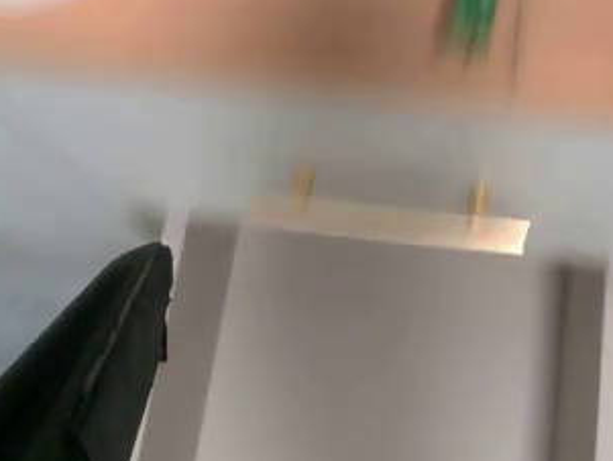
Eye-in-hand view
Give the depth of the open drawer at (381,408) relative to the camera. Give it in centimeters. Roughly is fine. 56 centimeters
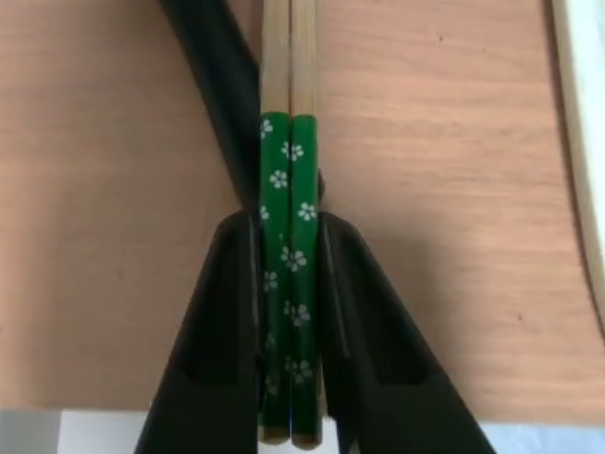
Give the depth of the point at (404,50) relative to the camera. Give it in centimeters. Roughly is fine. 17 centimeters
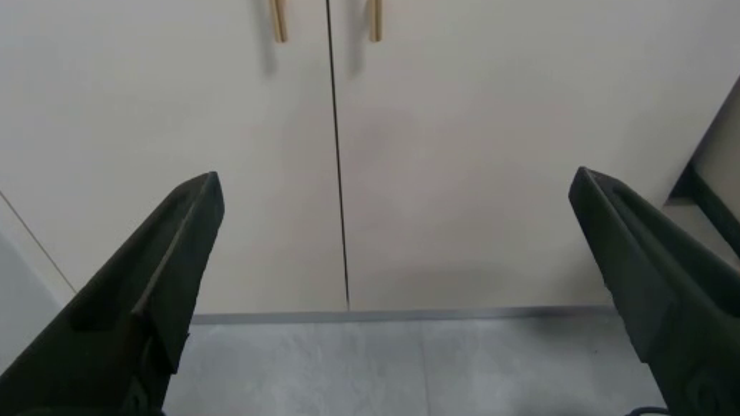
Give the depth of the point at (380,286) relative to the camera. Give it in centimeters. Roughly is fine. 63 centimeters
